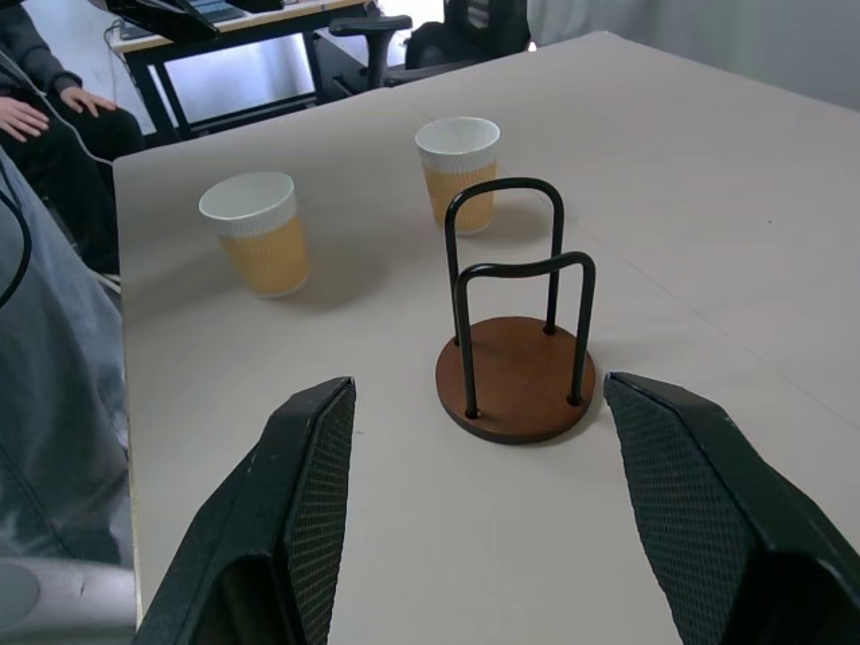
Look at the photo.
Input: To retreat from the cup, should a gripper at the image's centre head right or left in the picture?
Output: Right
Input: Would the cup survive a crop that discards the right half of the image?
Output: Yes
